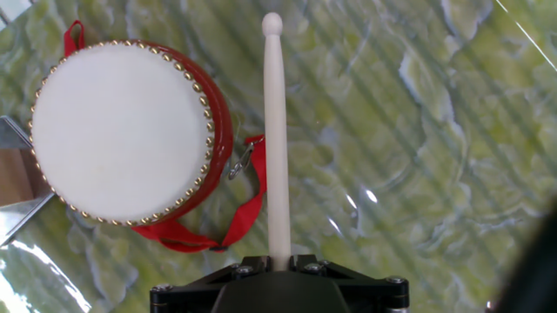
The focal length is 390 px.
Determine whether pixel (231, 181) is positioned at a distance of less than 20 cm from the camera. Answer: Nope.
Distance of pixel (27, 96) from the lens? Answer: 45.9 cm.
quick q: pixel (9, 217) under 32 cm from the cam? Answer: Nope.
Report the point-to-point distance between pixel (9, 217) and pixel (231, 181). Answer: 26.4 cm.
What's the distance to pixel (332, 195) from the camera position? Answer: 46.5 cm.
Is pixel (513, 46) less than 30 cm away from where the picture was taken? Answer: Nope.
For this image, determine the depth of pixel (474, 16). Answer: 44.8 cm.
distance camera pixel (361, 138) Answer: 46.0 cm.
